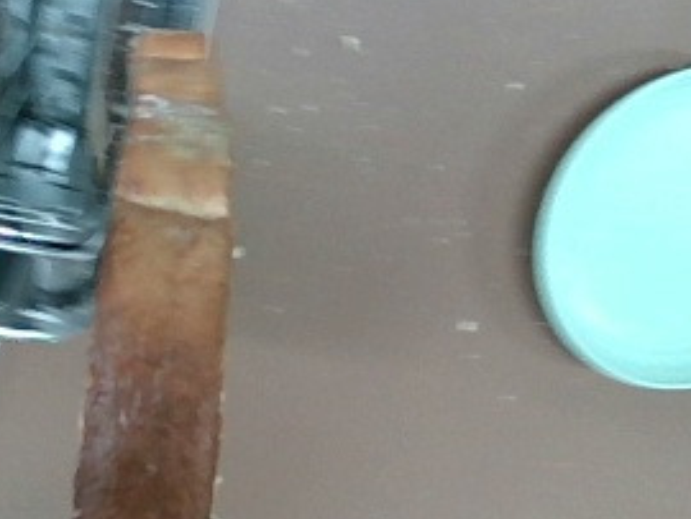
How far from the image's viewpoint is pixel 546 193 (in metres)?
0.596

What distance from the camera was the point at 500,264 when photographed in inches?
23.88

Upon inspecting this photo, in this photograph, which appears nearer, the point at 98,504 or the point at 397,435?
the point at 98,504

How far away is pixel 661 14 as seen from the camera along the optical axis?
0.575m

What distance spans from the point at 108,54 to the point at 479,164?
0.951 ft

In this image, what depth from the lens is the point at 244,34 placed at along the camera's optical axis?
0.526 m

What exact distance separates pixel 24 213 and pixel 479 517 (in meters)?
0.419

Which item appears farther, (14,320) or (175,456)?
(14,320)

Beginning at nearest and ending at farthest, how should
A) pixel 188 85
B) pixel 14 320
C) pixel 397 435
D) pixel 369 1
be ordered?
pixel 188 85 < pixel 14 320 < pixel 369 1 < pixel 397 435

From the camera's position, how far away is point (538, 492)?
670 millimetres

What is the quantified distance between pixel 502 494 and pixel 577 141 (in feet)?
0.775

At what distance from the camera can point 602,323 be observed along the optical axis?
0.625m

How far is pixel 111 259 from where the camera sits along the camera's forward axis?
142 millimetres

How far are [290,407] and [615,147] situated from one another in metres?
0.244

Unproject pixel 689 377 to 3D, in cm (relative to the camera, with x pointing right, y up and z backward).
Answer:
(20.8, -7.1, -64.6)

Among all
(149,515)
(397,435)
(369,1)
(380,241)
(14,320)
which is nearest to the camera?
(149,515)

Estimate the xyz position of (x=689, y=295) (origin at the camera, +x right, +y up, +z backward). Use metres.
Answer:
(0.206, -0.021, -0.634)

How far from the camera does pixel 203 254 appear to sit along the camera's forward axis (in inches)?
5.58

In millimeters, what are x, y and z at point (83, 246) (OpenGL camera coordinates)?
(-97, 5, -358)

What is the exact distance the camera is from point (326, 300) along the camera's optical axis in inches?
23.22

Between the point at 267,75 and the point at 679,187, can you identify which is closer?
the point at 267,75

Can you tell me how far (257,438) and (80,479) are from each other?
484 millimetres

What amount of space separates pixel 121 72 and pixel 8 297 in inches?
3.70
